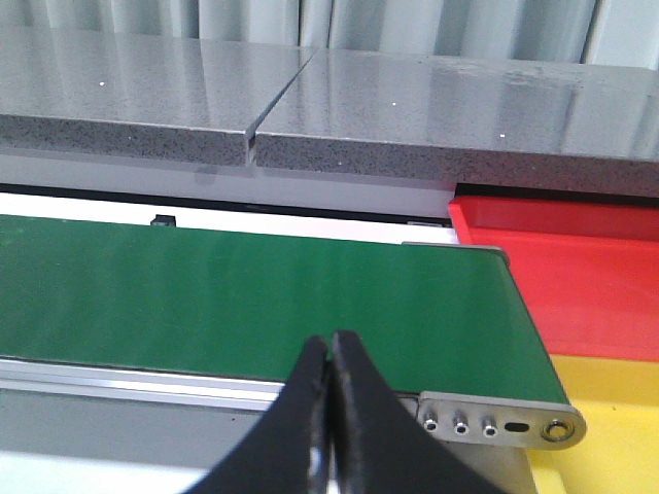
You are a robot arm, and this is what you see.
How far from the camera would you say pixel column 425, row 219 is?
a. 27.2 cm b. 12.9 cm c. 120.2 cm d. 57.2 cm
d.

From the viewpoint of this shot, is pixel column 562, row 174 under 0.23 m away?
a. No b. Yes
a.

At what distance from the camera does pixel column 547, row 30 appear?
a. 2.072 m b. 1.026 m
b.

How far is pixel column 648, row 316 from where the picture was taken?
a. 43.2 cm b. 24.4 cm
a.

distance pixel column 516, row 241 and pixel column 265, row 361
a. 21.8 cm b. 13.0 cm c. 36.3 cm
c.

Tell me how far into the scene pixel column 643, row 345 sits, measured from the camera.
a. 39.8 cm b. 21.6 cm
a.

